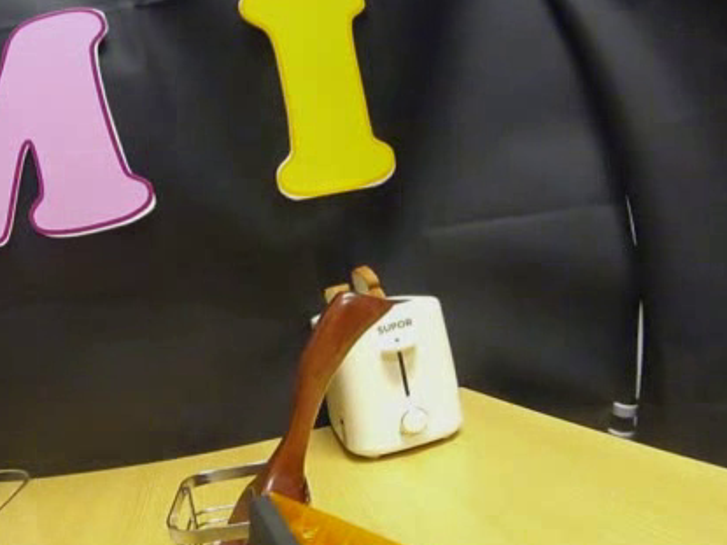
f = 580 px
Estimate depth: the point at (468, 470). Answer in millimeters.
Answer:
approx. 480mm
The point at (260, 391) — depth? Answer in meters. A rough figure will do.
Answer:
approx. 0.67m
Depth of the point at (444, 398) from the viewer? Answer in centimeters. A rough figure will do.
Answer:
approx. 55cm
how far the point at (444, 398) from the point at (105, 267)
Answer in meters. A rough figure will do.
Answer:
approx. 0.40m
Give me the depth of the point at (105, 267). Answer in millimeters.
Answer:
approx. 579mm
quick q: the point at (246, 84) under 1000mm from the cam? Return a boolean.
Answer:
true
